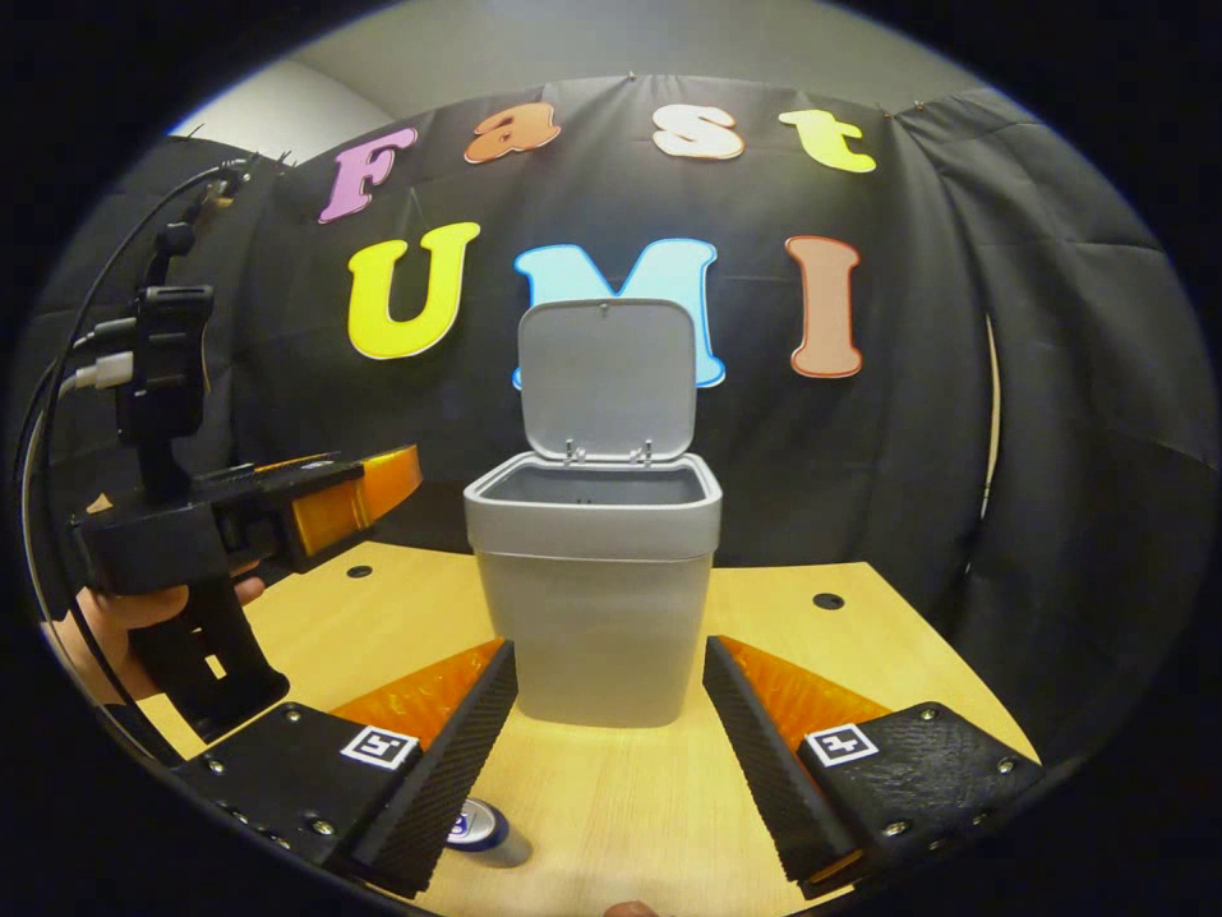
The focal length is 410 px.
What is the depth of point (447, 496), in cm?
73.0
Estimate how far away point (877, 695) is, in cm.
32.2
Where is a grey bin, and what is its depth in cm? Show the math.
Position in the image: (591, 515)
Endpoints: (466, 512), (719, 512)
Apparent size = 719 - 466 = 253 px
Actual size ≈ 17.6 cm
Depth = focal length · actual size / apparent size = 410 · 17.6 / 253 = 28.5 cm
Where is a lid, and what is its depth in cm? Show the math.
Position in the image: (609, 349)
Endpoints: (521, 380), (695, 380)
Apparent size = 695 - 521 = 174 px
Actual size ≈ 19.0 cm
Depth = focal length · actual size / apparent size = 410 · 19.0 / 174 = 44.8 cm
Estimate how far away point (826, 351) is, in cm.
60.4
